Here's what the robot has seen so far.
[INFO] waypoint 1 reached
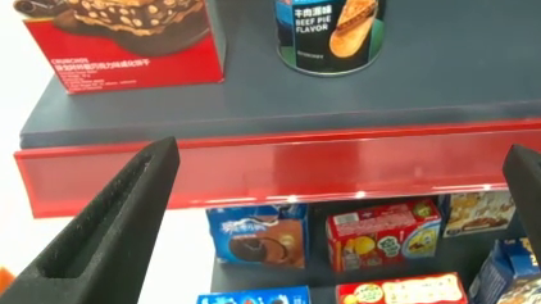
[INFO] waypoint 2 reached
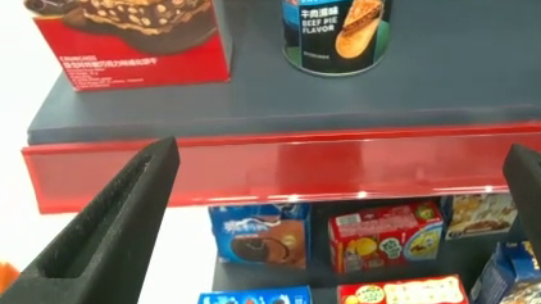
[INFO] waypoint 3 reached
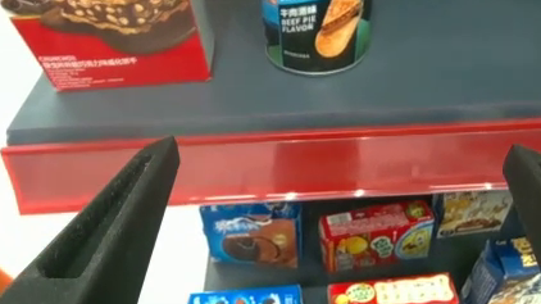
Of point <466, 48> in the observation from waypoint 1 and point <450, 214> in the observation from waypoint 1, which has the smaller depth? Point <466, 48> in the observation from waypoint 1 is nearer the lens.
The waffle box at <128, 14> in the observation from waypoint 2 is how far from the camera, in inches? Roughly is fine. The camera is 9 inches from the waffle box at <128, 14> in the observation from waypoint 2.
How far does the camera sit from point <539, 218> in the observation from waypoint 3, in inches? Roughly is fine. Somewhere near 4 inches.
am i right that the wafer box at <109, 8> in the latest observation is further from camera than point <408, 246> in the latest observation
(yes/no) no
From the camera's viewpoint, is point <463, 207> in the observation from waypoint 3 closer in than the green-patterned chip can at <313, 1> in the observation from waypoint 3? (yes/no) no
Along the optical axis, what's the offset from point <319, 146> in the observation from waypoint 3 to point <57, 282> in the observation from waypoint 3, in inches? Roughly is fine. Roughly -6 inches.
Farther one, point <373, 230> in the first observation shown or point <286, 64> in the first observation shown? Point <373, 230> in the first observation shown, by depth.
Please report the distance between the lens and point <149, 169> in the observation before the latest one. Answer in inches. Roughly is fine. Roughly 4 inches.
